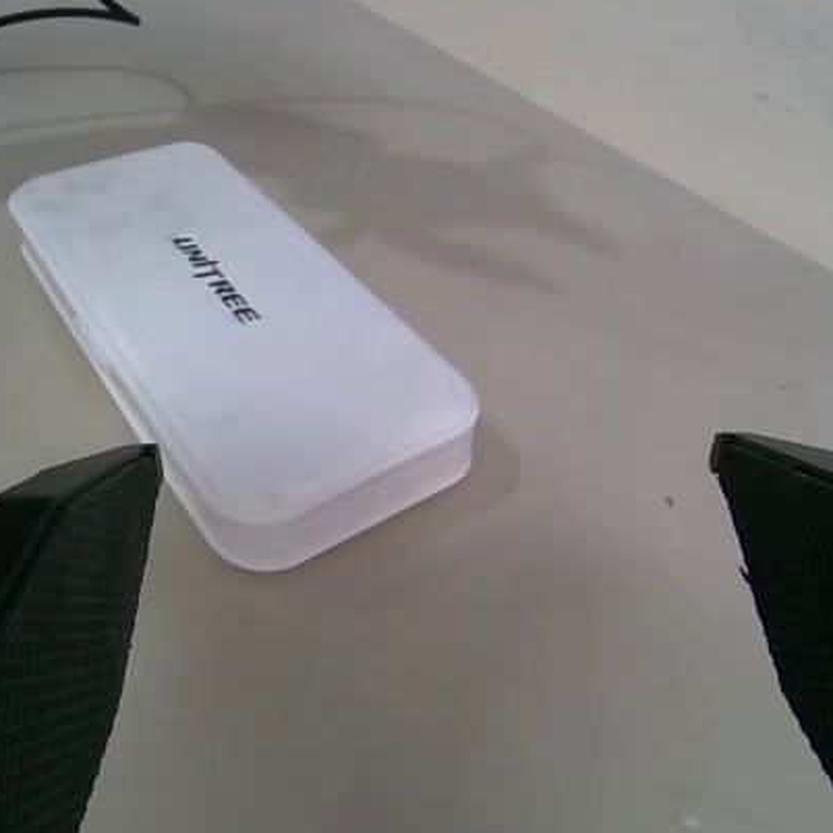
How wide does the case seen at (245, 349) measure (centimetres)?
9.1
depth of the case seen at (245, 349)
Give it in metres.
0.254
